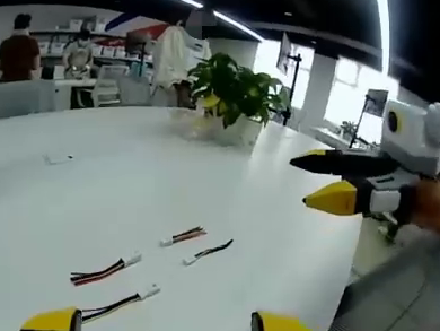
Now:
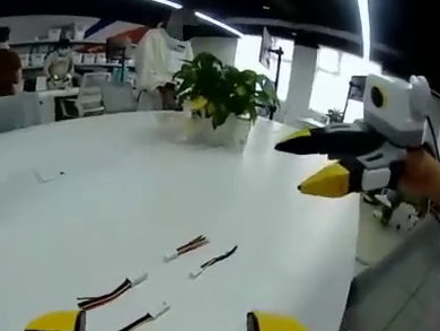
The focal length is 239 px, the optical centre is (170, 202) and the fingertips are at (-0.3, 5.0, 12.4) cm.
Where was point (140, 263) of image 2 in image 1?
[135, 245]
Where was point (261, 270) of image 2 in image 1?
[255, 265]
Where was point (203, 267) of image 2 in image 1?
[197, 256]
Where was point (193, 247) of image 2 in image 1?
[189, 237]
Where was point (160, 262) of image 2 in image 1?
[156, 246]
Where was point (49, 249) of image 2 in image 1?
[49, 226]
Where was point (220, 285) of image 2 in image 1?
[214, 275]
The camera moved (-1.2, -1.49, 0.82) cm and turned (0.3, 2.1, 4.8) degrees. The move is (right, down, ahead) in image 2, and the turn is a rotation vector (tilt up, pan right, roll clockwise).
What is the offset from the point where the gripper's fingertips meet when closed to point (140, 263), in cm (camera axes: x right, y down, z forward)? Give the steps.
Same point in image 1: (135, 245)
Lens distortion: too large to triangulate
Depth: about 30.7 cm
Right of the camera: about -4.0 cm
Down from the camera: about 8.2 cm
Offset = (right, down, depth) - fingertips = (-4.0, 8.2, 30.7) - (-0.3, 5.0, 12.4) = (-3.7, 3.2, 18.3) cm
Between the fingers? no
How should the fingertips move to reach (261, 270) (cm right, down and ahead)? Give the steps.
Same point in image 1: (255, 265)
Lens distortion: significant, but it mostly cancels in the depth
With the camera's turn undone = (255, 265) rotated by (-0.3, -2.1, -4.8) degrees = (250, 259)
Parallax in x = 250 - 261 = -11 px
Pixels from centre = 250 - 170 = 80 px
Depth = (focal length * move right - pixels from centre * move ahead) / parallax = (239 * (-1.2) - 80 * 0.82) / (-11) = (-286.8 - 65.6) / (-11) = -352.4 / (-11) = 32.0 cm
Right of the camera: about 13.2 cm
Down from the camera: about 10.0 cm
Offset = (right, down, depth) - fingertips = (13.2, 10.0, 32.0) - (-0.3, 5.0, 12.4) = (13.5, 5.0, 19.6) cm
Between the fingers? no
